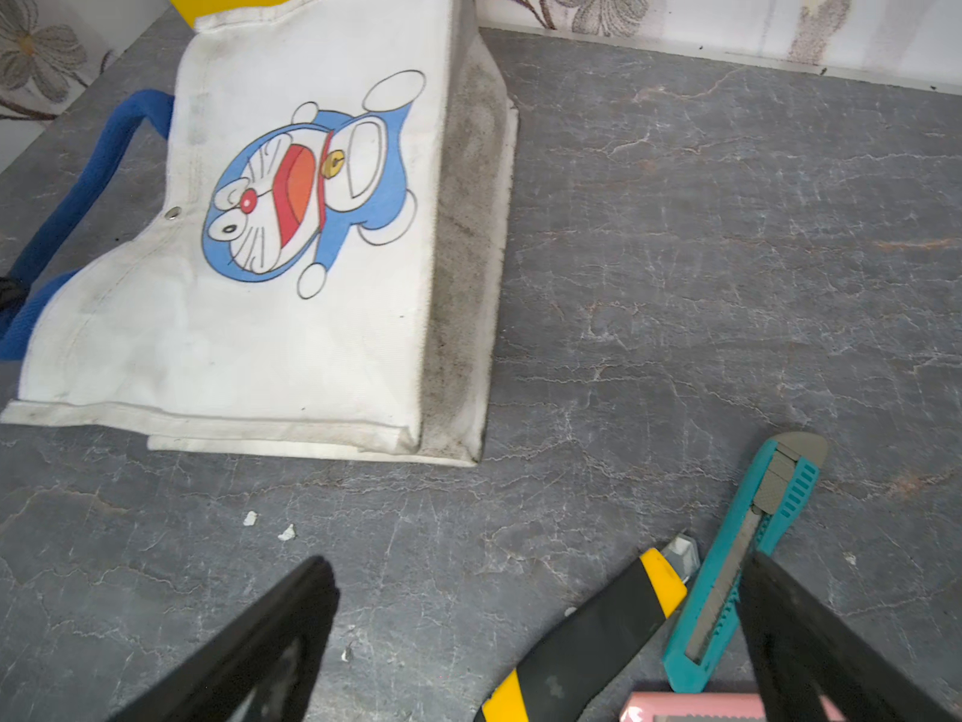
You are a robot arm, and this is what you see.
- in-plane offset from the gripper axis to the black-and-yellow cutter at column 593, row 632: 0.035m right, 0.143m down
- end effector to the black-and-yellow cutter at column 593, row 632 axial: 0.075m
